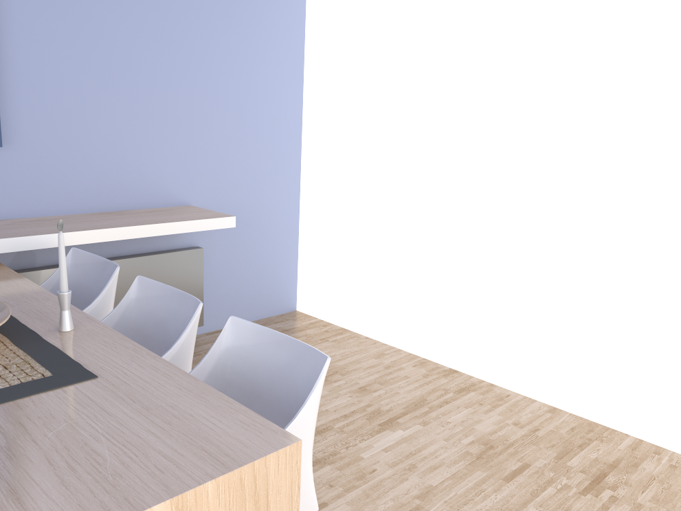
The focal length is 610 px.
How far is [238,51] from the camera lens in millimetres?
3737

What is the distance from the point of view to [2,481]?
1119 mm

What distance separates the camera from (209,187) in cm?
377

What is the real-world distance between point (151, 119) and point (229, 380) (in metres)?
2.05

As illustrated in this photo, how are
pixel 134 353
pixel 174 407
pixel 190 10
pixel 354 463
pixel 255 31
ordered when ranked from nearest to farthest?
pixel 174 407 → pixel 134 353 → pixel 354 463 → pixel 190 10 → pixel 255 31

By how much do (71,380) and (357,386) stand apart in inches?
76.2

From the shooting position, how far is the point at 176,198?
11.9ft

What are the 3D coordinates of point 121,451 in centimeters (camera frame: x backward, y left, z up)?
(-124, 44, -40)

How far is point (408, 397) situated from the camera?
317cm

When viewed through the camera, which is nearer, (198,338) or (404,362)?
(404,362)

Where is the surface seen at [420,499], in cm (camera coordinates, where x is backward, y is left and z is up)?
(-231, -31, -93)

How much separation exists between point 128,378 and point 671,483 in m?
2.20

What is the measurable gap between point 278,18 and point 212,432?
3.20 m

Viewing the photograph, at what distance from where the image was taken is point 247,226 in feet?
13.3

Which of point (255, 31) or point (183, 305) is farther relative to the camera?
point (255, 31)

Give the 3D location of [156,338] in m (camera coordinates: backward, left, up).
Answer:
(-2.24, 0.68, -0.30)

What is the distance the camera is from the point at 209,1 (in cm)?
354

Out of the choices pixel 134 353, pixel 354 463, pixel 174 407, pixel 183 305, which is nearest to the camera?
pixel 174 407

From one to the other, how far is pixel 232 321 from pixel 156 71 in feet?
6.79

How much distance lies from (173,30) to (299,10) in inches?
37.9

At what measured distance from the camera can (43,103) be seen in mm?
3003

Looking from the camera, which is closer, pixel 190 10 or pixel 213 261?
pixel 190 10

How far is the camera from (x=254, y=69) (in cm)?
384
